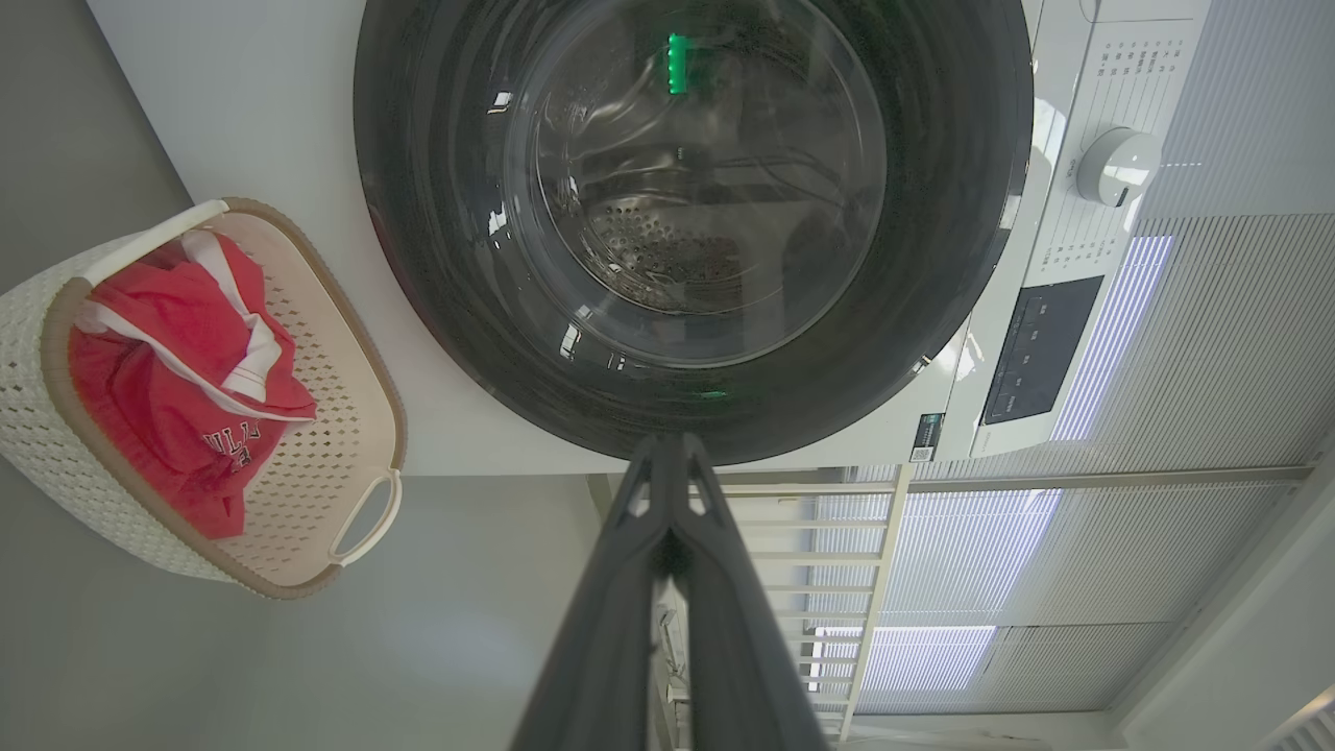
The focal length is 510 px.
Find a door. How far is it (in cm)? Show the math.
Position in the image: (938, 260)
Opposite edges: (379, 232), (997, 232)
Size in the image = 997 − 379 = 618 px
Real size ≈ 49.1 cm
Depth = focal length × real size ÷ size in the image = 510 × 49.1 ÷ 618 = 40.5 cm
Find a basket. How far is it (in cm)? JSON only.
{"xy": [344, 312], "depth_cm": 49.2}
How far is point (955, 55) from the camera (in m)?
0.33
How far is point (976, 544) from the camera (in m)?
1.93
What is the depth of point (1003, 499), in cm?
176.5
